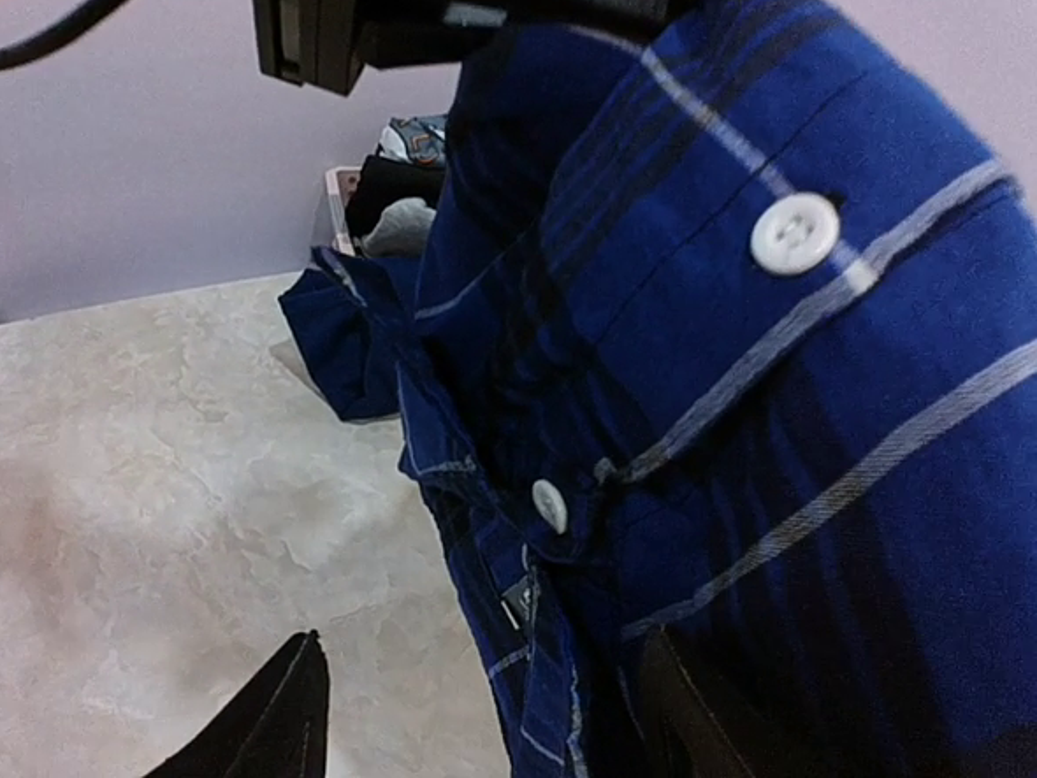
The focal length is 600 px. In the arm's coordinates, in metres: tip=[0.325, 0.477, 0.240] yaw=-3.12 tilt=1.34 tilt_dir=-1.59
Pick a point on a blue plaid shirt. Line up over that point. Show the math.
Blue plaid shirt: at (788, 462)
Where the gripper would land: below the picture
Offset right in the picture: about 0.035 m
Offset up in the picture: about 0.009 m
Picture right, in the arm's axes = (cos(yaw), sin(yaw)) = (cos(-3.12), sin(-3.12)) = (-1.000, -0.022)
Picture up, in the arm's axes = (-sin(yaw), cos(yaw)) = (0.022, -1.000)
Move = offset right * picture right + offset up * picture up = 0.035 * (-1.000, -0.022) + 0.009 * (0.022, -1.000) = (-0.035, -0.010) m
Target = tip + move = (0.325, 0.477) + (-0.035, -0.010) = (0.290, 0.467) m
Distance to move = sqrt((-0.035)^2 + (-0.010)^2) = 0.036 m
Lined up before the move (within 0.02 m)? 0.036 >= 0.02, so no
